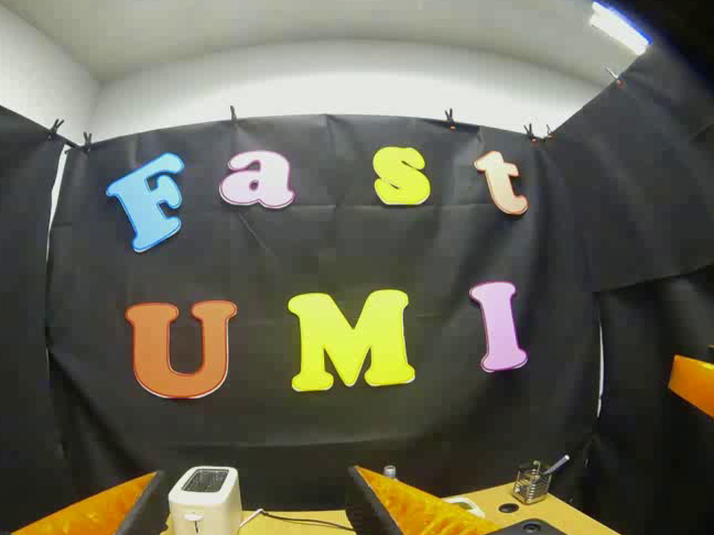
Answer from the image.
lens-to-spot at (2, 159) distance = 61.4 cm
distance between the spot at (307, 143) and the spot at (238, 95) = 58.2 cm
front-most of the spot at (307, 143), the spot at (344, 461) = the spot at (344, 461)
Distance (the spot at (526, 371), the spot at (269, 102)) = 144.1 cm
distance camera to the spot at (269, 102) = 129.4 cm
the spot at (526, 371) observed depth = 96.1 cm
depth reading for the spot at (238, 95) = 131.4 cm
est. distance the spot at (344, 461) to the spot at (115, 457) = 64.5 cm
